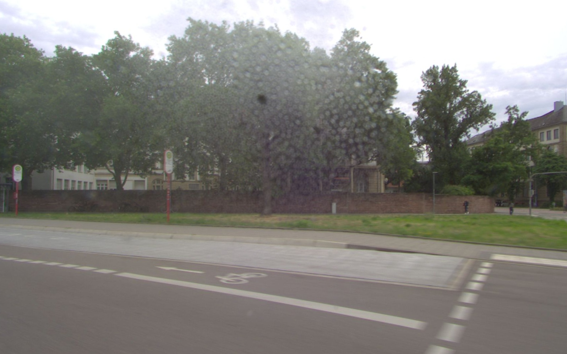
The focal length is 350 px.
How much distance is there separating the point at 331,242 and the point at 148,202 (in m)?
31.8

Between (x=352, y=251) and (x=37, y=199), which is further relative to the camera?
(x=37, y=199)

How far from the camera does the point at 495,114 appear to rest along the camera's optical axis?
53051mm

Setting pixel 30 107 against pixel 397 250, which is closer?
pixel 397 250

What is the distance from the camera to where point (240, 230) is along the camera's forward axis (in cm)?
1381

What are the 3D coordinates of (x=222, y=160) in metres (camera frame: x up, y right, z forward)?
(1.74, -6.67, 38.62)

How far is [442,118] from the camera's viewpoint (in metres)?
52.8

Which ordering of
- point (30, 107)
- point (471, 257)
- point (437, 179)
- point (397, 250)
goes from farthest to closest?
point (437, 179) → point (30, 107) → point (397, 250) → point (471, 257)

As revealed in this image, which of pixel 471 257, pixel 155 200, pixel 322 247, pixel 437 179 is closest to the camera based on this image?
pixel 471 257

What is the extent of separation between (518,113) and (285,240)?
54.3 meters

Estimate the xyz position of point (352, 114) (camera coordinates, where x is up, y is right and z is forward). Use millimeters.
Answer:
(5589, 6432, 32380)

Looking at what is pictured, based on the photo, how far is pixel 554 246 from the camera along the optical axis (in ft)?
32.1

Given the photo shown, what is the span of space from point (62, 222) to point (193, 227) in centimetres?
914

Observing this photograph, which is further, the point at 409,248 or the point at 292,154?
the point at 292,154

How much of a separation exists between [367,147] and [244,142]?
13.3 metres

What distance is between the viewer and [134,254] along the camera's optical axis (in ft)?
31.8

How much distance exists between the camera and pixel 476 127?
5430cm

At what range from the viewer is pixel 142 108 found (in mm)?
35069

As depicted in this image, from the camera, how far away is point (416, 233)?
1156cm

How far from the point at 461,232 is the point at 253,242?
8260 mm

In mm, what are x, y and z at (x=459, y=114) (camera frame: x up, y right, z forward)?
(9361, 27506, 53147)

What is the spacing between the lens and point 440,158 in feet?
175

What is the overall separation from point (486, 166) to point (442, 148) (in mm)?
8948
